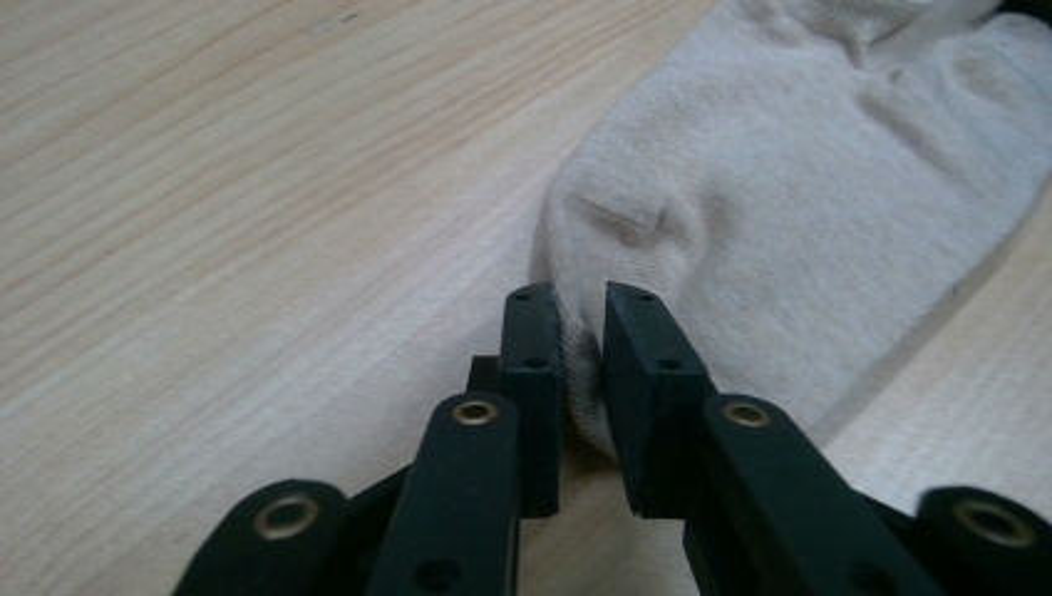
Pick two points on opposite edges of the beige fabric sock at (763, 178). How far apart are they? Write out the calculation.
Physical span ≈ 8.8 cm
Opposite edges: (656, 70), (909, 326)
Span in pixels = √((909 − 656)² + (326 − 70)²) = 360 px
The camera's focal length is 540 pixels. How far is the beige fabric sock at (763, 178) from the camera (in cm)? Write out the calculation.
Depth = focal length × physical span / span in pixels = 540 × 8.8 / 360 = 13.2 cm
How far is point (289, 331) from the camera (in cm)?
12.3
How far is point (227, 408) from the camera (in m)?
0.116
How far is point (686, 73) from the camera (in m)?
0.143
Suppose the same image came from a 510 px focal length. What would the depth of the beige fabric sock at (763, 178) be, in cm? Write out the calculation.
Depth = focal length × physical span / span in pixels = 510 × 8.8 / 360 = 12.5 cm
